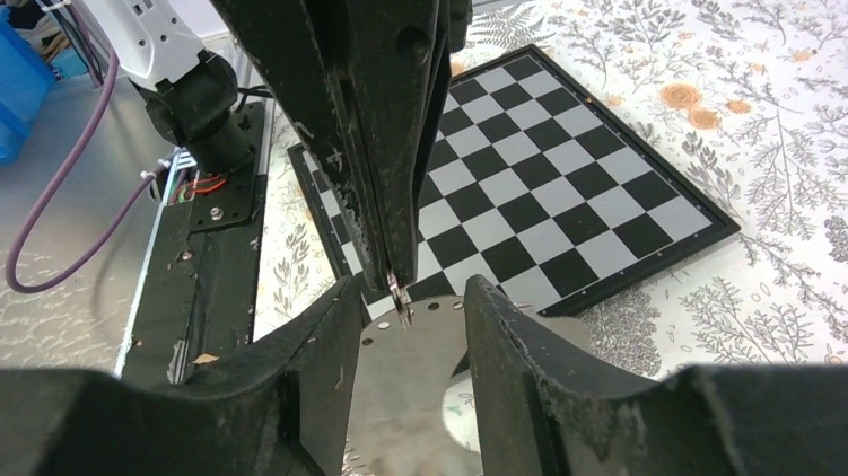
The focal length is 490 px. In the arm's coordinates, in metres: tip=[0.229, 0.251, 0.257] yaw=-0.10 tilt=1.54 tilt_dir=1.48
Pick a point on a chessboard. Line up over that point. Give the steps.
Chessboard: pixel (560, 213)
Where the gripper would land: (478, 465)
Gap right in the image ≈ 0.090 m
Gap up in the image ≈ 0.196 m
Image right, in the arm's axes = (cos(yaw), sin(yaw)) = (cos(-0.10), sin(-0.10)) = (0.995, -0.100)
Image up, in the arm's axes = (-sin(yaw), cos(yaw)) = (0.100, 0.995)
Move = gap right * image right + gap up * image up = 0.090 * (0.995, -0.100) + 0.196 * (0.100, 0.995) = (0.109, 0.186) m
New position = tip + move = (0.229, 0.251) + (0.109, 0.186) = (0.338, 0.437) m
Length of the move = sqrt(0.109^2 + 0.186^2) = 0.216 m
Lined up already (within 0.02 m)? 0.216 >= 0.02, so no
